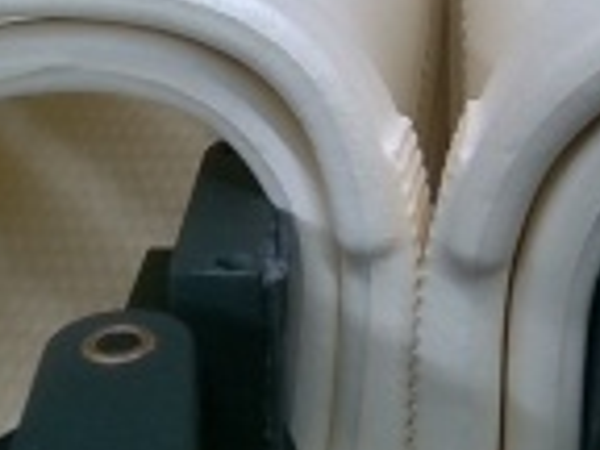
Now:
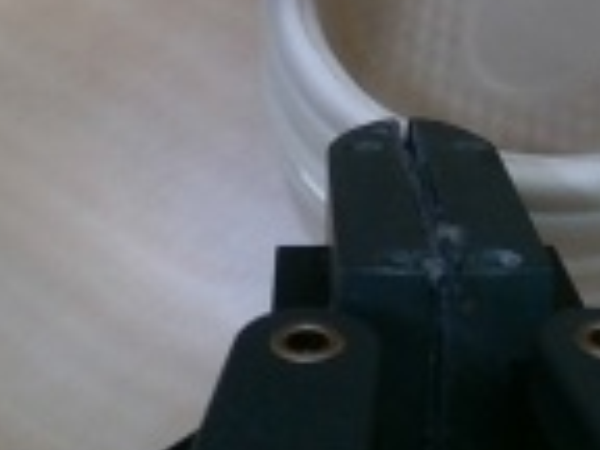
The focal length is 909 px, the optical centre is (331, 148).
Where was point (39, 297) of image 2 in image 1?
hidden
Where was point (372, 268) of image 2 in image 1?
on the gripper
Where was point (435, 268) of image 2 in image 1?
on the gripper
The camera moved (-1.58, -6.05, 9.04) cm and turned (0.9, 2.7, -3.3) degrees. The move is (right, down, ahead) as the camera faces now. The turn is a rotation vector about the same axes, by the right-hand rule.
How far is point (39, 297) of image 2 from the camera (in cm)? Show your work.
In image 1: hidden, so can't triangulate
Depth by eye: about 17.9 cm
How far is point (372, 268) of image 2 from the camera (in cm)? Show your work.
In image 1: it moves with the camera, so can't triangulate
Depth by eye: about 7.8 cm
